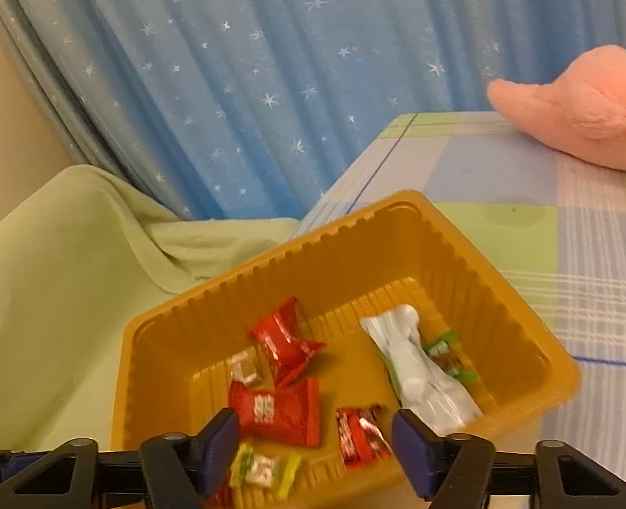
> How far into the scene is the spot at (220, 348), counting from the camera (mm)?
It's about 350 millimetres away.
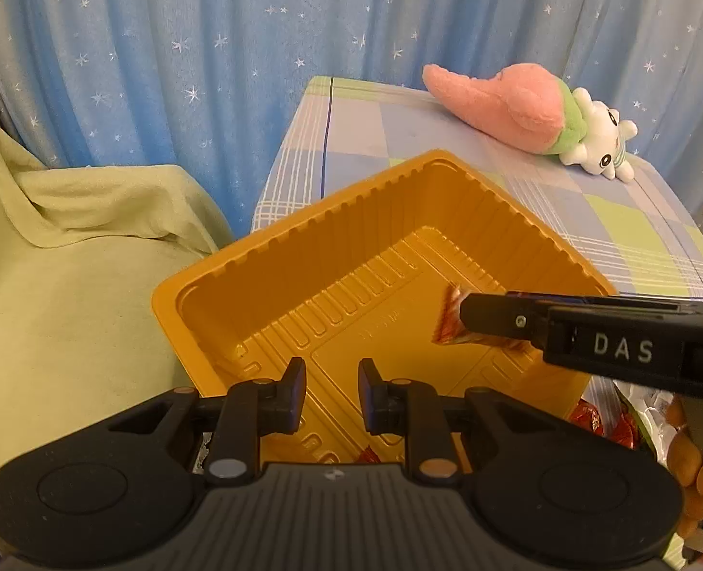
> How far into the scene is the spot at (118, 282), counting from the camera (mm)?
It's about 645 millimetres away.
